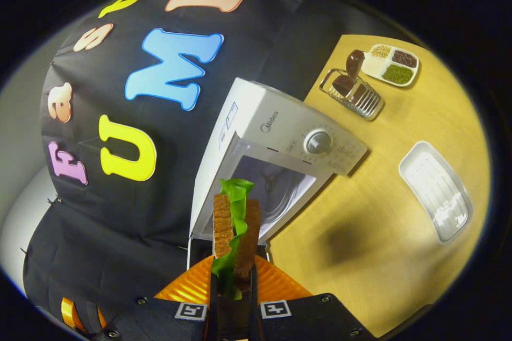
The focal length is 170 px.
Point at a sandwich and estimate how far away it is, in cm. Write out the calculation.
Position in the image: (236, 209)
Edges: (213, 238), (257, 239)
Apparent size = sqrt((257 - 213)^2 + (239 - 238)^2) = 44 px
Real size ≈ 3.4 cm
Depth = focal length * real size / apparent size = 170 * 3.4 / 44 = 13.1 cm
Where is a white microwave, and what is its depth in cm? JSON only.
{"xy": [279, 146], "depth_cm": 22.6}
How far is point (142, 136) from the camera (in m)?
0.576
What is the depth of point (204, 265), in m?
0.117
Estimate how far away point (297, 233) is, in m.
0.415
